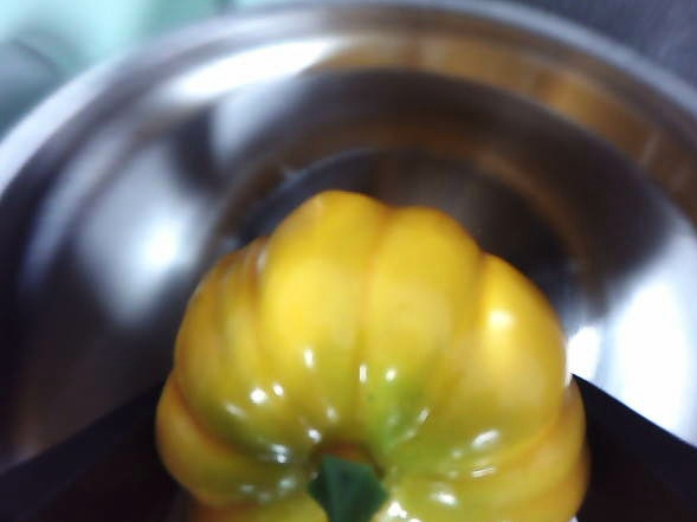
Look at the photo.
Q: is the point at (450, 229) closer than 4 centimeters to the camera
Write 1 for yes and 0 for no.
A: 0
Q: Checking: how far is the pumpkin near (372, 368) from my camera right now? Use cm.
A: approx. 7.3 centimeters
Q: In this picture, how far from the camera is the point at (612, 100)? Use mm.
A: approx. 111 millimeters
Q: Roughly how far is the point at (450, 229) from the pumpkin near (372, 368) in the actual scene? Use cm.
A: approx. 3.2 centimeters
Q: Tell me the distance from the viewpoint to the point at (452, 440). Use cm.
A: approx. 7.5 centimeters
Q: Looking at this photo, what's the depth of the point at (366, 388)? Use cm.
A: approx. 7.2 centimeters
